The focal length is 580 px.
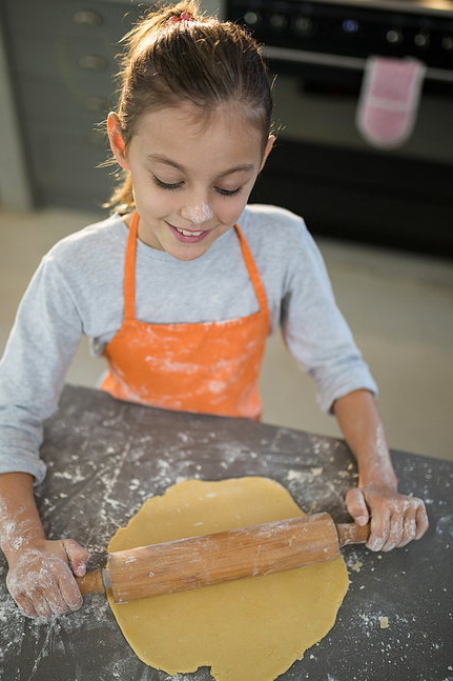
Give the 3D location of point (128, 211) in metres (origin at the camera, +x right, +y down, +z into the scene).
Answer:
(-0.17, -0.23, 1.04)

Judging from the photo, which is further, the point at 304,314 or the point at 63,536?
the point at 304,314

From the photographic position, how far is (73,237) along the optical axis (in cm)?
99

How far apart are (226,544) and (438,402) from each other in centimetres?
158

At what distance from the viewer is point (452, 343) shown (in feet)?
7.88

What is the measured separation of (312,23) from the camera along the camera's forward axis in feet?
7.13

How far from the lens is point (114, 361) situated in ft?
3.73

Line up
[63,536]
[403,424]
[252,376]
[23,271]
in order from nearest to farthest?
[63,536] < [252,376] < [403,424] < [23,271]

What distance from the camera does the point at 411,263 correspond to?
2754mm

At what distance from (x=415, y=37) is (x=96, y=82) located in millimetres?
1283

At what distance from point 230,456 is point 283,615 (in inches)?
10.7

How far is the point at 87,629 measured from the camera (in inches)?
29.6

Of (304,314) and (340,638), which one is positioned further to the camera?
(304,314)

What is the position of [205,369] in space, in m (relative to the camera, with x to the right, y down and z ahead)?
(-0.04, 0.06, 1.13)

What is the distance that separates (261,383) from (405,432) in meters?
0.55

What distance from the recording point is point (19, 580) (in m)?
0.76

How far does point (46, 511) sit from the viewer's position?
880mm

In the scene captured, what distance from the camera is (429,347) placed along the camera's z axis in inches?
93.7

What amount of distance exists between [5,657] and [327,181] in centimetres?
229

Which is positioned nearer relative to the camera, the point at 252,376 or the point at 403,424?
the point at 252,376

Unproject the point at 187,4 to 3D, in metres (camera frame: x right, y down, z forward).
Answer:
(-0.06, -0.51, 0.89)

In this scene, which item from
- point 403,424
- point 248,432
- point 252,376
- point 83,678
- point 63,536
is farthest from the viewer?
point 403,424

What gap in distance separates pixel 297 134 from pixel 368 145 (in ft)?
0.97
